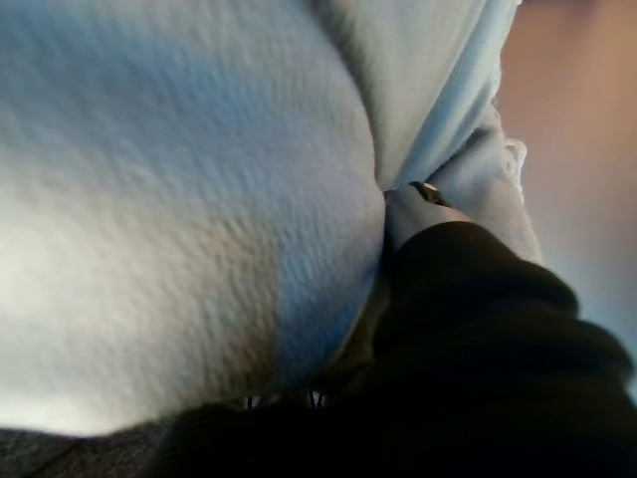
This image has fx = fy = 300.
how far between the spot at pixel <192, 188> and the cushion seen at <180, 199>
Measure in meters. approx. 0.003 m
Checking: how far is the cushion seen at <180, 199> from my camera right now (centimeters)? approx. 5.0 cm
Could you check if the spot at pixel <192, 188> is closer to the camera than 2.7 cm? no
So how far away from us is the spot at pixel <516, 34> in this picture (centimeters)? approx. 53.5 cm
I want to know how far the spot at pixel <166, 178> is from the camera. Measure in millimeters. approx. 48 mm
